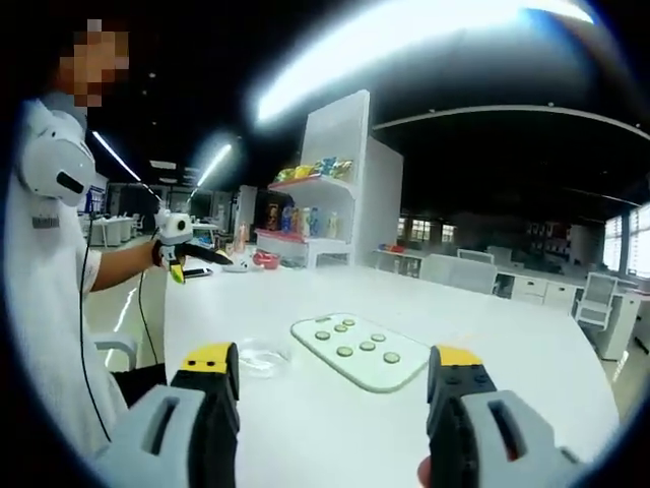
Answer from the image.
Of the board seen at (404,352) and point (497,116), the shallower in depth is the board seen at (404,352).
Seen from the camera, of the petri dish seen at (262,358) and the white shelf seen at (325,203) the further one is the white shelf.
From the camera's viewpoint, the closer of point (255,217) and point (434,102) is point (434,102).
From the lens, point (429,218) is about 3.77 m away.
